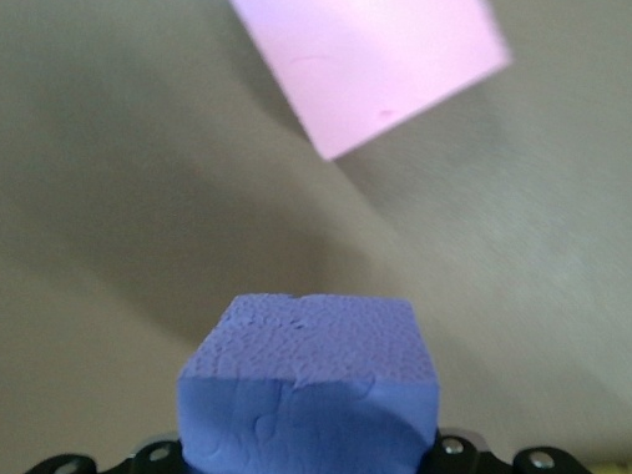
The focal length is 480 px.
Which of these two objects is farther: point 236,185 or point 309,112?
point 236,185

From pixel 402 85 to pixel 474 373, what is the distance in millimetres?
141

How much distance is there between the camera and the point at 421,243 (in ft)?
0.677

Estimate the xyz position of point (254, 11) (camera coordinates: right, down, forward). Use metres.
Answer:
(-0.017, -0.064, 0.137)

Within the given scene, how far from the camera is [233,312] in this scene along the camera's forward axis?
0.137 meters

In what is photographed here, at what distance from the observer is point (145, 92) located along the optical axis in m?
0.200

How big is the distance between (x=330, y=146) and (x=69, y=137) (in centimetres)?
12.4

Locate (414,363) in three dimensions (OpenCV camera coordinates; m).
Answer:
(0.023, 0.029, 0.110)

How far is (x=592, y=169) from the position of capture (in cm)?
19.4

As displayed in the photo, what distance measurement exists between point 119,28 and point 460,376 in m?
0.208

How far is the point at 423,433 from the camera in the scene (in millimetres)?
103

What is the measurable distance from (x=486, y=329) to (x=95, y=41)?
205mm

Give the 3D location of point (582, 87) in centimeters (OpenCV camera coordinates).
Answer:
(10.9, -6.1, 18.8)

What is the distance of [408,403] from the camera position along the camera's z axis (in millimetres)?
102

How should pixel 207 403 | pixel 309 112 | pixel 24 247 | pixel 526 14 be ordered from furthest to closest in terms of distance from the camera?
pixel 24 247 > pixel 526 14 > pixel 309 112 > pixel 207 403

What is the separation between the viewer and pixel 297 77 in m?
0.140

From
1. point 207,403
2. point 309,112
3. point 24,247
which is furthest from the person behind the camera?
point 24,247

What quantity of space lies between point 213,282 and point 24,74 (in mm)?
114

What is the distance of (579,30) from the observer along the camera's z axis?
0.183 metres

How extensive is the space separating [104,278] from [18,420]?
8.4 centimetres

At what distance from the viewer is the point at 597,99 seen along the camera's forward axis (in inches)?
7.41

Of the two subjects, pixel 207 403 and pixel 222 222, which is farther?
pixel 222 222

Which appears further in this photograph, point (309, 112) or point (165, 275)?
point (165, 275)
